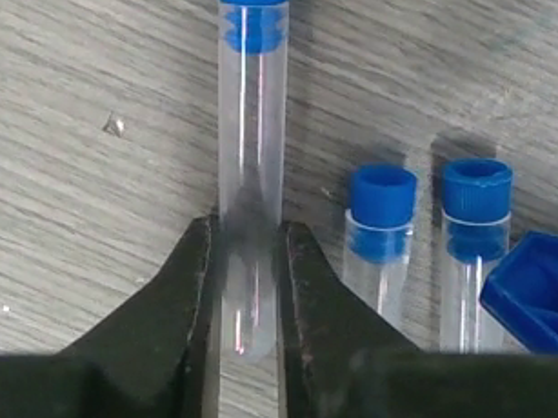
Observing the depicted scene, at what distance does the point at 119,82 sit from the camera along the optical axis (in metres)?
0.141

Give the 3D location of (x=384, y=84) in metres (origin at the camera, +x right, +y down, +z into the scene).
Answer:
(0.021, -0.024, 0.139)

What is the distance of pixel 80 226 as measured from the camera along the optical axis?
154mm

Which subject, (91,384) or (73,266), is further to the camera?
(73,266)

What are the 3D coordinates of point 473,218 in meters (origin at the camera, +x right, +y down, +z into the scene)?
(0.037, 0.002, 0.136)

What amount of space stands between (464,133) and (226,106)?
0.156 ft

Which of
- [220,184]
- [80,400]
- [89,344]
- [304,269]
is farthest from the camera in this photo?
[220,184]

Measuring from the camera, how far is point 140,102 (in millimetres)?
143

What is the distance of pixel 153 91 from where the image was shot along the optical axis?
14.2 centimetres

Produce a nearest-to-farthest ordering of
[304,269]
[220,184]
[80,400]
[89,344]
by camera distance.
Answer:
[80,400] < [89,344] < [304,269] < [220,184]

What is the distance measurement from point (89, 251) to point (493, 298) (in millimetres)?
85

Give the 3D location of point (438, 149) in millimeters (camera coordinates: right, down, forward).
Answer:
(32, -12, 143)

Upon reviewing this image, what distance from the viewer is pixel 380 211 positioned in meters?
0.138

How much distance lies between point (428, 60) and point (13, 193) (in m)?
0.091

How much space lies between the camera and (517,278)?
13.1 cm

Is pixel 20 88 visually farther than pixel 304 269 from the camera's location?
Yes

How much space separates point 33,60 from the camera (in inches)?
5.53

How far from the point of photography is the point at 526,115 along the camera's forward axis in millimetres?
140

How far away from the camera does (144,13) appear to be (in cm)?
13.6

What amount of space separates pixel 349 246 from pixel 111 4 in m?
0.067

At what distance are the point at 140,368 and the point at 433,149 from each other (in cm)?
8.7

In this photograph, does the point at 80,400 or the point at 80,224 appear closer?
the point at 80,400
